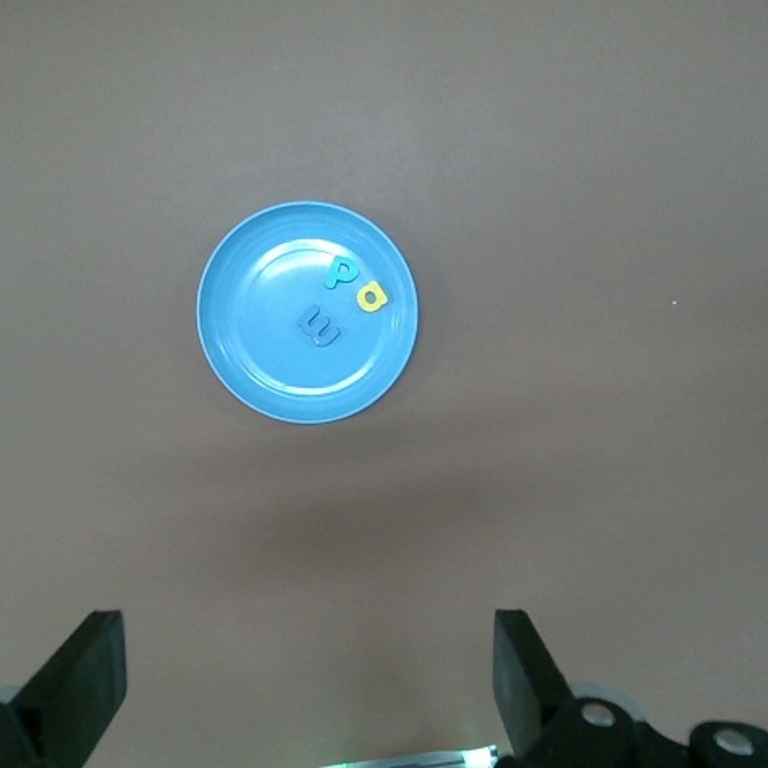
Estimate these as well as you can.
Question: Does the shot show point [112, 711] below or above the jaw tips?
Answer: below

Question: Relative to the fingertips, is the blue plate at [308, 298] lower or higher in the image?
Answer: higher

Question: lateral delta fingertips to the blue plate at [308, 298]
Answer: 0.030 m to the left

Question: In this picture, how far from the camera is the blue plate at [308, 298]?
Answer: 0.575 m

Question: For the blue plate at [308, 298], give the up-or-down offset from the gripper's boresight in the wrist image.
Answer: 0.107 m up

